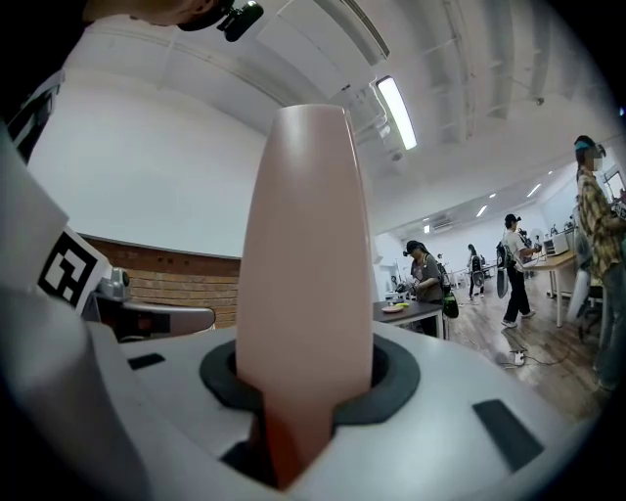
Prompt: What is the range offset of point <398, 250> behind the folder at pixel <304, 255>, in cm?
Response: 445.2 centimetres

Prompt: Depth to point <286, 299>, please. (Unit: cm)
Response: 5.8 centimetres

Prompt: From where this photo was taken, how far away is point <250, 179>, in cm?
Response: 133.2 centimetres

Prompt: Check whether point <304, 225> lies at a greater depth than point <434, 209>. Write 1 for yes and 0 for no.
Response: 0

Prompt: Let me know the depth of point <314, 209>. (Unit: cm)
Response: 6.9 centimetres

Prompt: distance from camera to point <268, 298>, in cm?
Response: 5.8 centimetres

